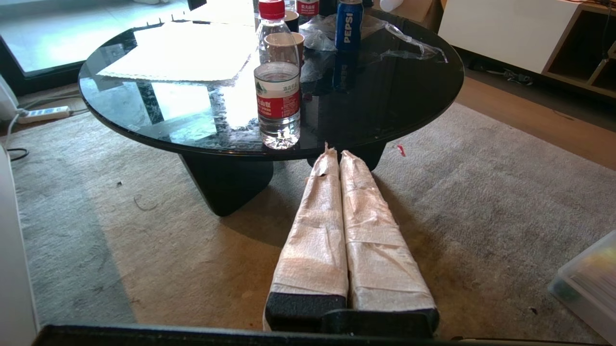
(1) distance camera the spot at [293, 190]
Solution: 1044 millimetres
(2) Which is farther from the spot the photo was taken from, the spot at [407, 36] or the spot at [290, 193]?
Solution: the spot at [290, 193]
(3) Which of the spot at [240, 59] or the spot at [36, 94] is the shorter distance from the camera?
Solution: the spot at [240, 59]
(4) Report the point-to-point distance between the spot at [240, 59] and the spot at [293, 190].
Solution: 456 millimetres
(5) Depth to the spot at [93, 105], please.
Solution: 597 millimetres
